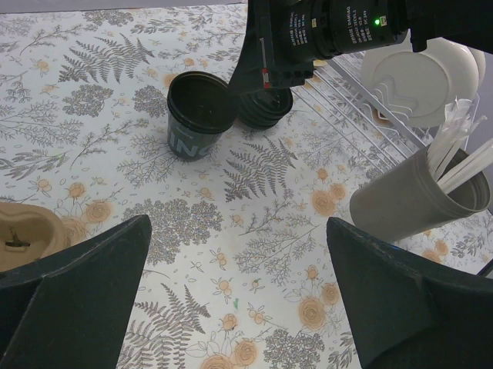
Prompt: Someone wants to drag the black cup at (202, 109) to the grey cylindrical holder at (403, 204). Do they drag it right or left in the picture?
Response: right

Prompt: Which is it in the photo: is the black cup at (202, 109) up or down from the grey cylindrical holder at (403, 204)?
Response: up

